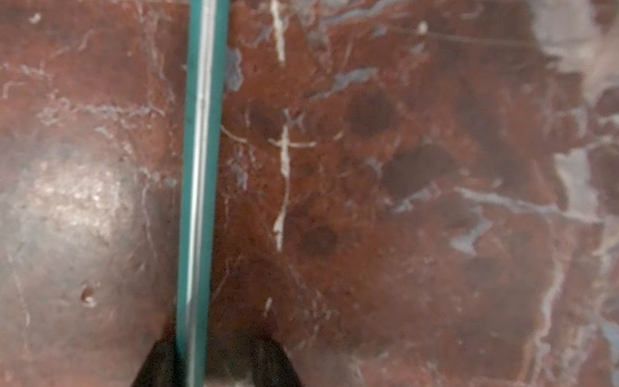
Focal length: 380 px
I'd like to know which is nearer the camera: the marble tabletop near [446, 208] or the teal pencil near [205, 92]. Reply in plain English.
The teal pencil is nearer.
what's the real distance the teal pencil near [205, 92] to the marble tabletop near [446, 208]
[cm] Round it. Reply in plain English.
Somewhere around 6 centimetres.
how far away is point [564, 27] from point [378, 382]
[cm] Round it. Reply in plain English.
Around 9 centimetres.
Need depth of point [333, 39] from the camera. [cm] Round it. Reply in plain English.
Estimated at 7 centimetres.
